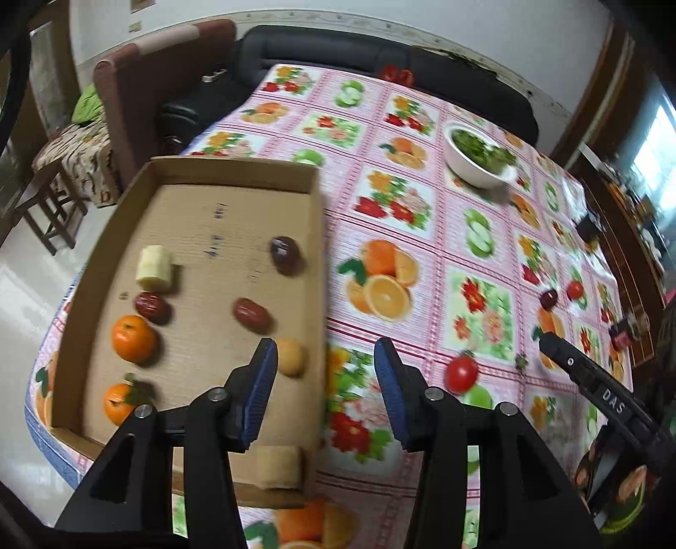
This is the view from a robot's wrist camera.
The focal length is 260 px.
The estimated depth of the spot at (119, 239) from the camera is 20.2 cm.
The distance separating the spot at (202, 399) and the spot at (145, 184) is roughly 27.5 cm.
In this image, the depth of the spot at (202, 399) is roughly 7.1 cm.
In terms of distance to the camera, between the spot at (254, 81) and the spot at (145, 184) the larger belongs to the spot at (254, 81).
